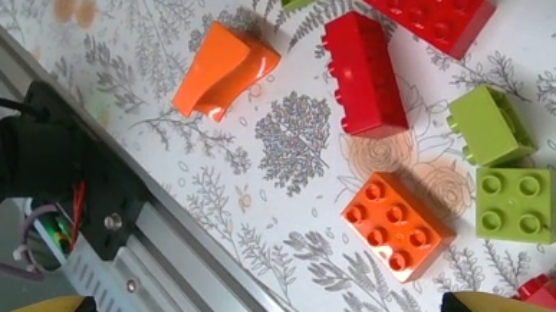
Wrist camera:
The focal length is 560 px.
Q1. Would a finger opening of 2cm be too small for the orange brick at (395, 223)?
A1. Yes

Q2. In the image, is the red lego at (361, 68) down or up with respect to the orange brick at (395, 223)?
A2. up

